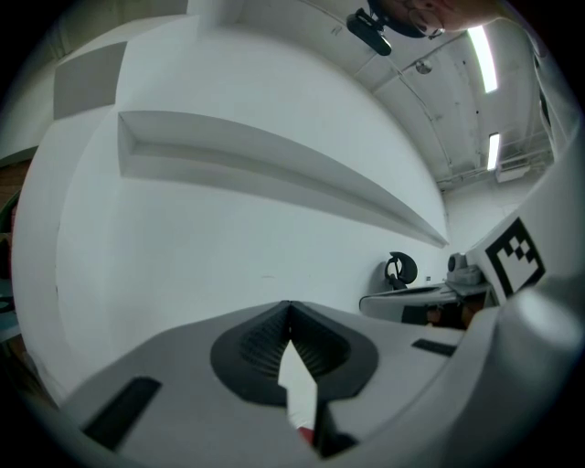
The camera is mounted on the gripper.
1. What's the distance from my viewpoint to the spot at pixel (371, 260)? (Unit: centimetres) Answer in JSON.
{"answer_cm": 71.2}
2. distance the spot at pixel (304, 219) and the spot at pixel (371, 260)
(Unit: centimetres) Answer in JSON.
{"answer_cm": 48.1}
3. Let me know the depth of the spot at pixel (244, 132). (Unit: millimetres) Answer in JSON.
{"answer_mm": 342}
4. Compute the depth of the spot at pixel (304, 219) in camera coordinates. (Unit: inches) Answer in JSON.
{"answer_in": 21.2}
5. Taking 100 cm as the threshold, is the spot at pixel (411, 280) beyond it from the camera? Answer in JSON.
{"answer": false}
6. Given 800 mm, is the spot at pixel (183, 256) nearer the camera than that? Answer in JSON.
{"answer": true}
